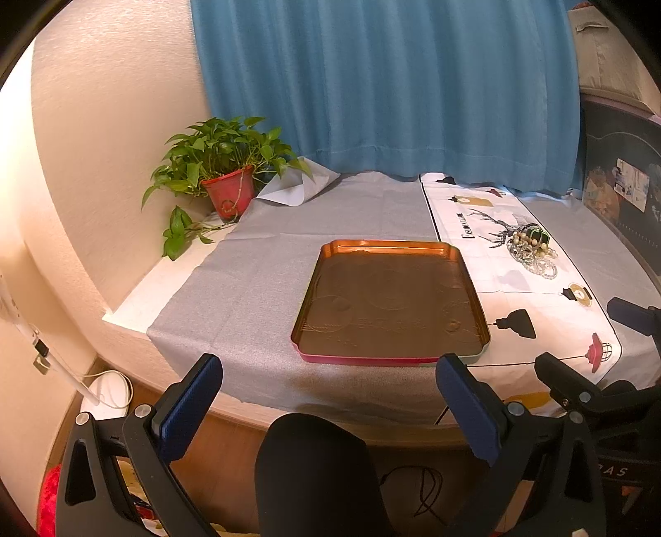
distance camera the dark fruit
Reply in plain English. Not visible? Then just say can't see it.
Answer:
can't see it
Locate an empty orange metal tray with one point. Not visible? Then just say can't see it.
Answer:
(x=391, y=299)
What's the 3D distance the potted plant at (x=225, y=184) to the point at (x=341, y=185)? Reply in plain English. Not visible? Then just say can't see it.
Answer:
Around 14.6 inches.
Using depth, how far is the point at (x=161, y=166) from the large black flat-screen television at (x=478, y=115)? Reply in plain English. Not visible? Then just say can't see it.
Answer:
can't see it
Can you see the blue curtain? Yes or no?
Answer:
yes
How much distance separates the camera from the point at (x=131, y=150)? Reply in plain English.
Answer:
The camera is 16.5 inches from the point at (x=131, y=150).
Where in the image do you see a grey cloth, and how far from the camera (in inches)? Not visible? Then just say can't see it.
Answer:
(x=256, y=281), 17.3 inches
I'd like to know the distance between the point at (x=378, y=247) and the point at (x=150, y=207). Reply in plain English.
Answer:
Straight line: 22.4 inches.
